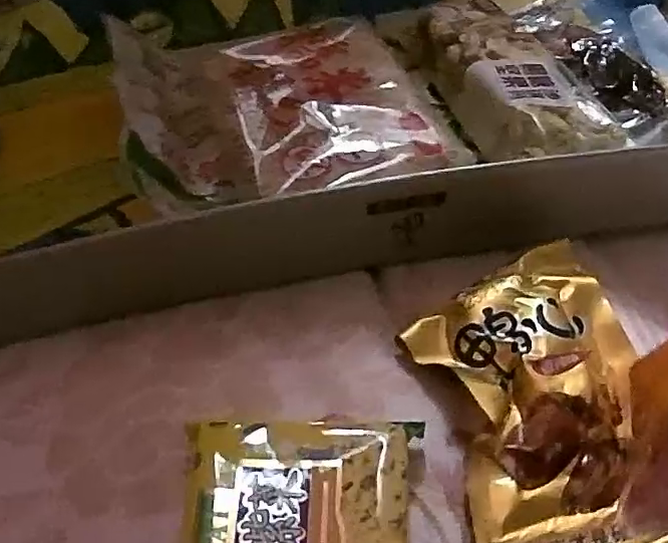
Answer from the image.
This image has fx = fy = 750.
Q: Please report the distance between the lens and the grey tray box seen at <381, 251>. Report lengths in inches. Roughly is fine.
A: 9 inches.
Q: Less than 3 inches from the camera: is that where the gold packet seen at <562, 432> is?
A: No.
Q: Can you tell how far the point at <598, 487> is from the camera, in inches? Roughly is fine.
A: 7 inches.
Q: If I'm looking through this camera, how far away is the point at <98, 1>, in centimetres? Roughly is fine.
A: 40 centimetres.
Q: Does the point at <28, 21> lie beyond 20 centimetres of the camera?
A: Yes.
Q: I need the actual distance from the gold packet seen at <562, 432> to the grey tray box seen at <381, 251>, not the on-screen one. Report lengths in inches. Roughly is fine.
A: 3 inches.
